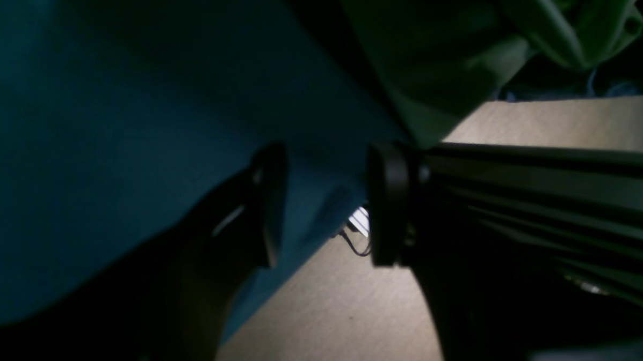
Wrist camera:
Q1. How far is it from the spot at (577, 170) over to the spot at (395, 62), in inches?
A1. approximately 5in

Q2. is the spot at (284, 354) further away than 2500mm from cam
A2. no

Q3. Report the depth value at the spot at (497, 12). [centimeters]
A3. approximately 12cm

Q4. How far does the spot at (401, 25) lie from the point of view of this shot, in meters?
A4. approximately 0.11m

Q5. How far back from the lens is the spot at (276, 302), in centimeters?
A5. approximately 95cm

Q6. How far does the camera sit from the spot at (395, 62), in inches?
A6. approximately 5in

